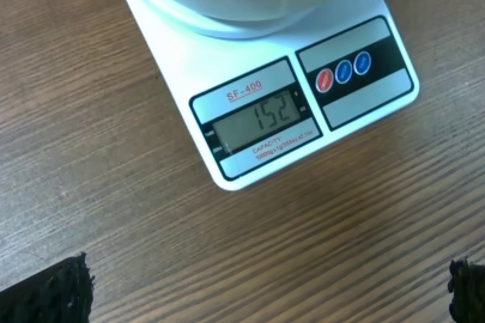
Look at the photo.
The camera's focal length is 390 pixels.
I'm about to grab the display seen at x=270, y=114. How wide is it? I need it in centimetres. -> ~2.1 centimetres
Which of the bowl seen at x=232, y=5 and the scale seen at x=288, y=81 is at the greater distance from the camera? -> the scale
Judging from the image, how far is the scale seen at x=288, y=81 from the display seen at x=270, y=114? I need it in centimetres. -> ~2.3 centimetres
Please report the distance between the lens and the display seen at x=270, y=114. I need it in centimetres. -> ~24.2 centimetres
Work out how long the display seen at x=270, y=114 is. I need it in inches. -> ~2.1 inches
